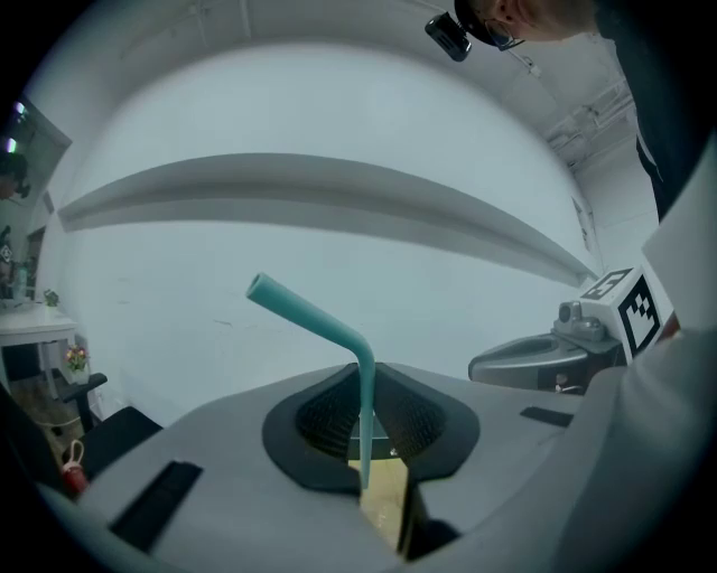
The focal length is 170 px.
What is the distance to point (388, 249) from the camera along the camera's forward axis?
583 mm

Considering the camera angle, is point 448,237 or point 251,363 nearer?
point 251,363

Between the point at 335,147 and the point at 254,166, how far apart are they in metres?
0.261

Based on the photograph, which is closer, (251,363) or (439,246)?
(251,363)

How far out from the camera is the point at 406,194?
21.80 inches

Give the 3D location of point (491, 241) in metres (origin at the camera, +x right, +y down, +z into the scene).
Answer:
(0.639, -0.214, 0.699)

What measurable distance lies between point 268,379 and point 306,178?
676 mm

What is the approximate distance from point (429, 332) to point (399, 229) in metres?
0.396

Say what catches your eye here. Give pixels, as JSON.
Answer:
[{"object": "teal bendy plastic straw", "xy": [337, 327]}]

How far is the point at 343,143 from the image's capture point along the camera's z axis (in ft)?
1.371

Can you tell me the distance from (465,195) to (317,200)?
1.714 ft

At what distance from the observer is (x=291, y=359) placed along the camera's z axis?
489 millimetres

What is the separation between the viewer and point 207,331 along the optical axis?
440mm

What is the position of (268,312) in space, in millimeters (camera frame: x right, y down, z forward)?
(-291, 89, 490)

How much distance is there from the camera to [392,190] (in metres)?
0.543

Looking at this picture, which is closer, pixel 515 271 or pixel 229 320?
pixel 229 320

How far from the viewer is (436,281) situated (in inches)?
23.95

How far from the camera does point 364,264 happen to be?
1.843 ft
